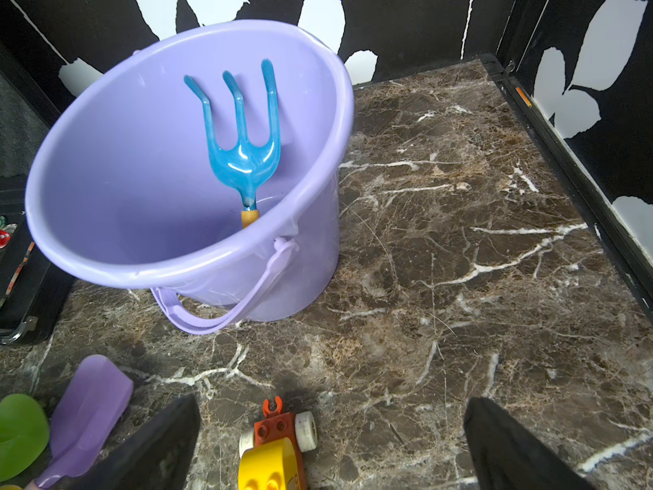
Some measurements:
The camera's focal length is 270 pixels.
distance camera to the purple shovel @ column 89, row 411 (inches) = 10.7
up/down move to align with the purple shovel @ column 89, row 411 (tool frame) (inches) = down 6.5
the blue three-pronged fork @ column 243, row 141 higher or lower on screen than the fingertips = higher
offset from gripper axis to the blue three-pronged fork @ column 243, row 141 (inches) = left 3.2, then up 2.4
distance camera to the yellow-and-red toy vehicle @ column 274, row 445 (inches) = 7.8
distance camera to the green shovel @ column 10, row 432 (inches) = 10.8
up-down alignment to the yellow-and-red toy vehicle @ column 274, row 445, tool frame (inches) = down 4.6
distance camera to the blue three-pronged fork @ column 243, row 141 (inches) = 10.0
